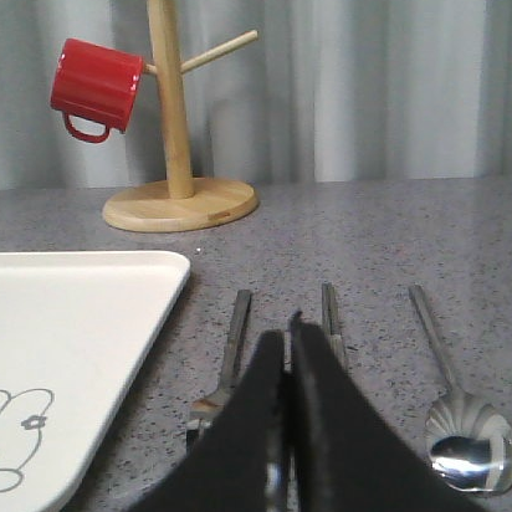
Q: A gripper sweeps horizontally across the image from the left edge to the right edge. Which does it pass first, the slim silver utensil near [327, 291] or the slim shiny metal utensil near [471, 440]?
A: The slim silver utensil
Q: Turn this picture upside down. Is the slim shiny metal utensil near [471, 440] then on the right or left of the slim silver utensil near [327, 291]?
A: Left
